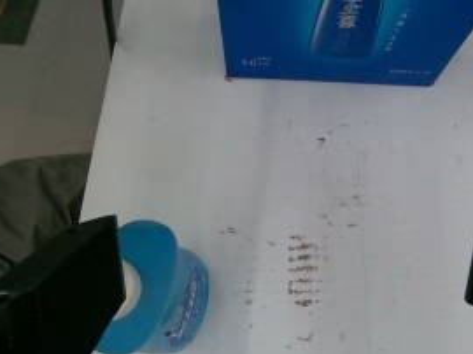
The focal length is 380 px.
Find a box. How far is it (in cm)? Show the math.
Pixel: (344, 41)
Endpoints: (223, 42), (461, 42)
Span in the image = 461 − 223 = 238 px
Real span ≈ 24.1 cm
Depth = focal length × real span ÷ span in the image = 380 × 24.1 ÷ 238 = 38.5 cm
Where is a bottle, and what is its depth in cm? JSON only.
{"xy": [158, 297], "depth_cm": 21.7}
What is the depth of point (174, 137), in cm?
42.9
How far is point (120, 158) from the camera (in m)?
0.422
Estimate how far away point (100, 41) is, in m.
1.271
